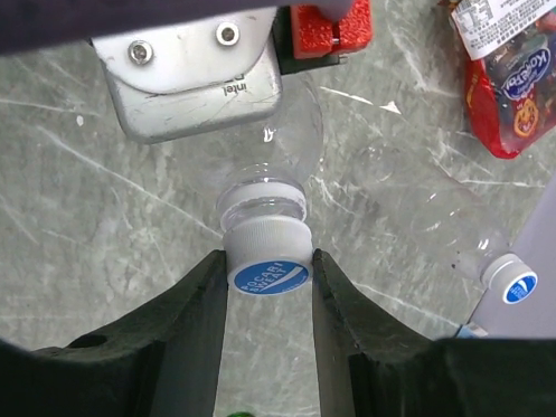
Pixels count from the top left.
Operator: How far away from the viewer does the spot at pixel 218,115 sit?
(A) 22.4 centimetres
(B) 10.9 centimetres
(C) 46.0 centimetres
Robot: (B)
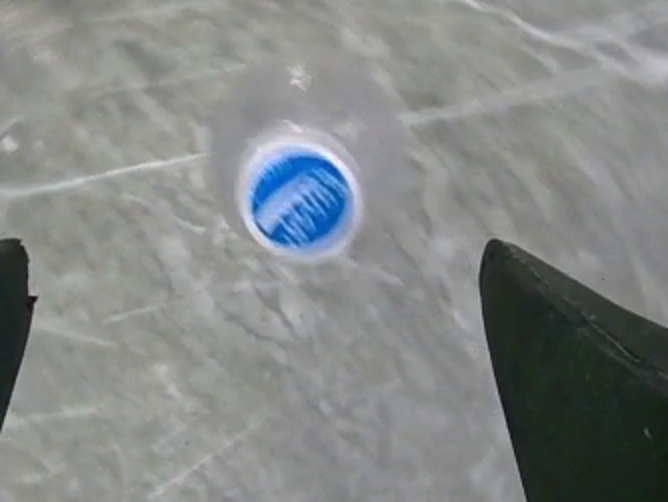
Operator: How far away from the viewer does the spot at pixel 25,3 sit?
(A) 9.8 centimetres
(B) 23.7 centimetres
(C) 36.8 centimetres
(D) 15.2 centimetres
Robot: (C)
